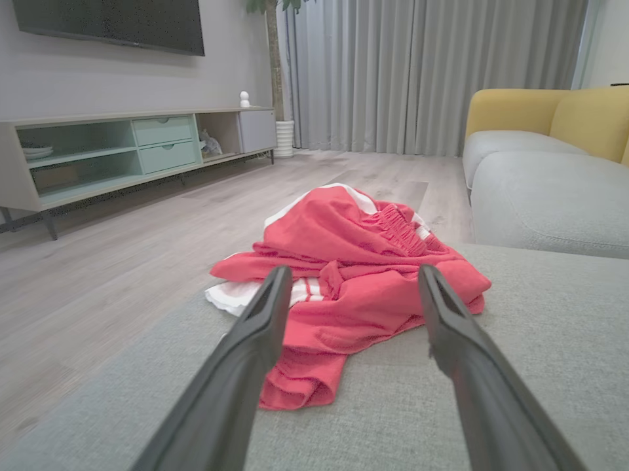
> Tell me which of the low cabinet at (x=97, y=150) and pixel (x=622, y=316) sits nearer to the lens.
In the comparison between the low cabinet at (x=97, y=150) and pixel (x=622, y=316), the closer to the camera is pixel (x=622, y=316).
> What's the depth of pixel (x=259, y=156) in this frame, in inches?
Pixel (x=259, y=156) lies at roughly 130.6 in from the camera.
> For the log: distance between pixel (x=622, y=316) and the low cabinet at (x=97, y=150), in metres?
A straight line from pixel (x=622, y=316) to the low cabinet at (x=97, y=150) would be 2.039 m long.
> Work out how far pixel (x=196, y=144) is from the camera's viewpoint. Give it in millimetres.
Looking through the camera, pixel (x=196, y=144) is about 2169 mm away.
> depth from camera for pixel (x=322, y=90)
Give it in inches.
Relative to the camera, pixel (x=322, y=90) sits at a depth of 144.8 in.
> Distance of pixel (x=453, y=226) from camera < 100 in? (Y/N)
Y.
